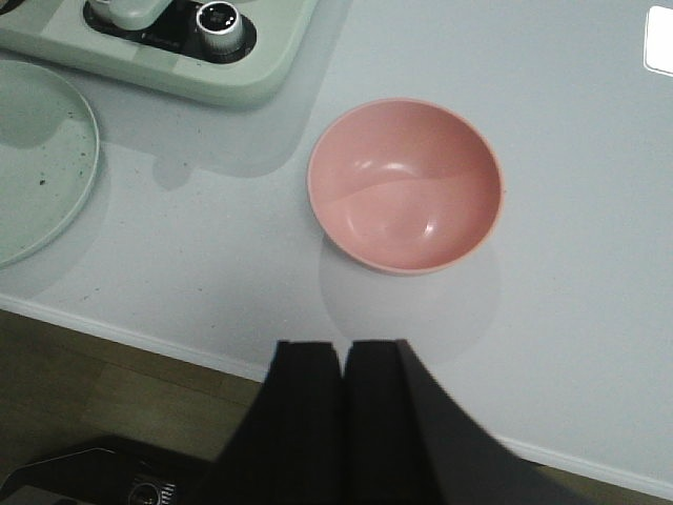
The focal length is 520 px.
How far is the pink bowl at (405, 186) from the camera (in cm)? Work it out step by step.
Actual size ≈ 13.2 cm
Opposite edges: (353, 109), (454, 260)
Size in pixels = √((454 − 353)² + (260 − 109)²) = 182 px
Distance = focal length × actual size / size in pixels = 520 × 13.2 / 182 = 37.7 cm
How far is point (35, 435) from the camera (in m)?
1.036
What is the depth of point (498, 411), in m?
0.355
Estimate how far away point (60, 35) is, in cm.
38.9
